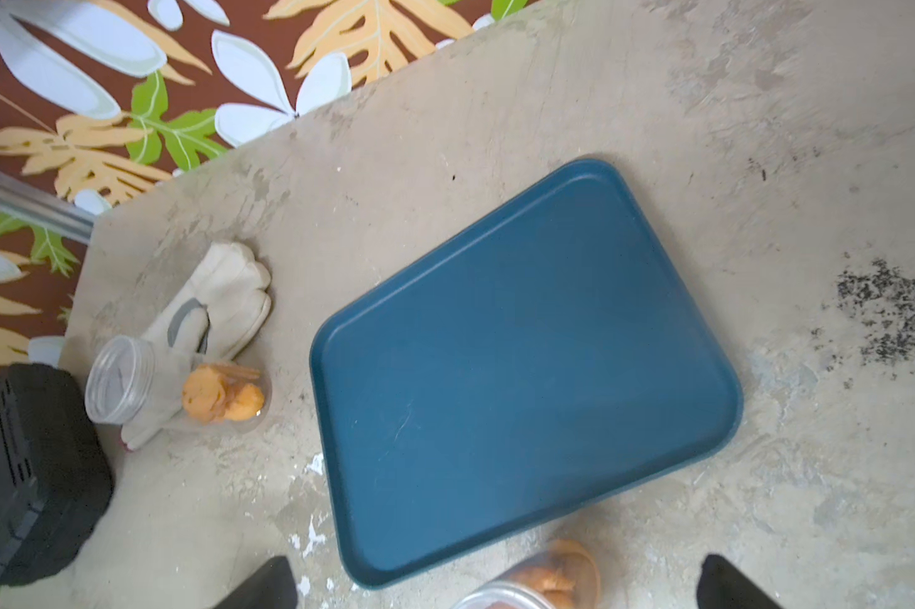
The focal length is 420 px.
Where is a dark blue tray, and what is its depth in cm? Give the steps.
Position in the image: (525, 377)
Edge pixels: (322, 439), (686, 290)
Apparent size = sqrt((686 - 322)**2 + (439 - 290)**2) = 393 px
Physical size ~ 31.0 cm
Depth = focal length * physical size / apparent size = 420 * 31.0 / 393 = 33.1 cm
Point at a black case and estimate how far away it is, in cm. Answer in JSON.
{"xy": [36, 479], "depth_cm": 44.1}
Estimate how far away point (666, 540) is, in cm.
25.4
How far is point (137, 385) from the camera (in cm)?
31.9
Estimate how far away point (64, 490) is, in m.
0.45
